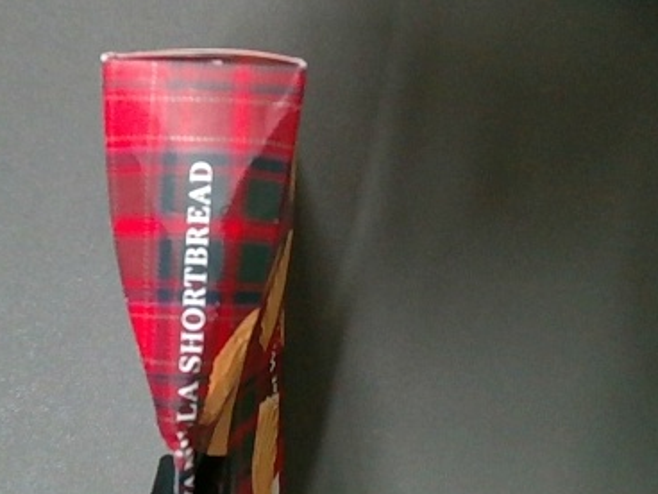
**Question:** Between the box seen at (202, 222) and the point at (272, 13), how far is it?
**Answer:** Around 5.3 inches.

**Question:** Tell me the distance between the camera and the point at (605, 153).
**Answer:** Roughly 9.7 inches.

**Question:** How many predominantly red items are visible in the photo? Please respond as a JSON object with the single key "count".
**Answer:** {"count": 1}

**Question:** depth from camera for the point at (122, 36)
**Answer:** 8.9 inches, roughly.

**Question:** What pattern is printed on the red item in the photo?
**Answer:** It bears a tartan pattern of red with dark green and dark blue checks.

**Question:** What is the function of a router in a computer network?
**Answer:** A router forwards data packets between different computer networks.

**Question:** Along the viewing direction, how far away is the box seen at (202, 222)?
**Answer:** It's roughly 4.7 inches from the lens.

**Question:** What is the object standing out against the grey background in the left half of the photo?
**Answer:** It is a box of shortbread.

